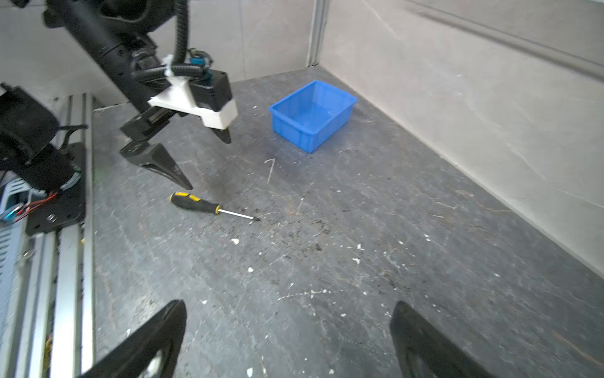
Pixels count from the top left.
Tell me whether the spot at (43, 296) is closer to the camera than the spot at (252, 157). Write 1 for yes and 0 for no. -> 1
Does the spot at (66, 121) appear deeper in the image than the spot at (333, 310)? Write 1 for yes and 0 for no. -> 1
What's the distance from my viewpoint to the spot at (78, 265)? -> Close to 30.9 cm.
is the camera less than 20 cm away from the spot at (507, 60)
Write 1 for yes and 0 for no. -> 0
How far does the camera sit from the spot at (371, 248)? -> It's roughly 35.0 cm from the lens.
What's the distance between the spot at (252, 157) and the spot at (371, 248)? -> I get 29.2 cm.
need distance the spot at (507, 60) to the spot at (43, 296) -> It's about 81.3 cm.
